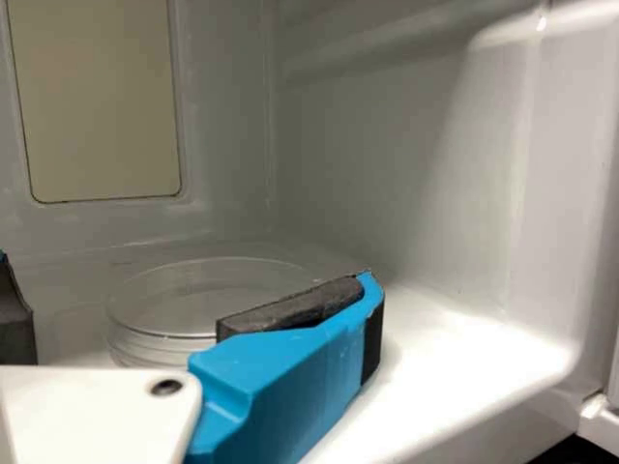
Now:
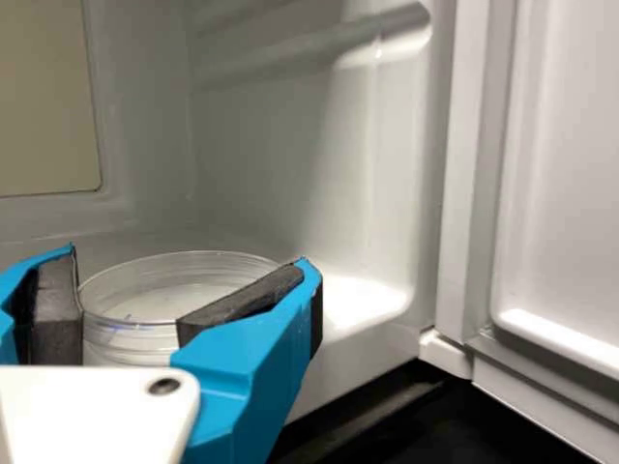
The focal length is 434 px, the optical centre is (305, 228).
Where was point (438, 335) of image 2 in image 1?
[608, 407]
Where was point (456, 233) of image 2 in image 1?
out of view
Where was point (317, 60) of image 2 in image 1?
[445, 40]
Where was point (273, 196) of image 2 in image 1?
[371, 208]
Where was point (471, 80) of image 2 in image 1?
out of view
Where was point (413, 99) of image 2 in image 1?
[600, 84]
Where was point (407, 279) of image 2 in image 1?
[572, 331]
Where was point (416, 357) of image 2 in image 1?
[573, 433]
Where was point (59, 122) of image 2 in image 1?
[139, 122]
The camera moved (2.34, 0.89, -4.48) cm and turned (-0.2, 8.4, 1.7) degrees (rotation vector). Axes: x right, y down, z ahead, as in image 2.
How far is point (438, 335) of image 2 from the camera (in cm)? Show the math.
Match in image 1: (608, 407)
Lens distortion: small
With the camera's turn undone = (608, 407) rotated by (0.2, -8.4, -1.7) degrees = (526, 383)
Parallax in x = 526 - 438 = 88 px
Pixels from centre = 526 - 305 = 221 px
Depth = (focal length × move right - pixels from centre × move ahead) / parallax = (434 × 2.34 - 221 × (-4.48)) / 88 = (1015.56 - (-990.08)) / 88 = 2005.64 / 88 = 22.8 cm
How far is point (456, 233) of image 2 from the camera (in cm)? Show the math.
Match in image 1: out of view, so can't triangulate
Depth ≈ 20.3 cm
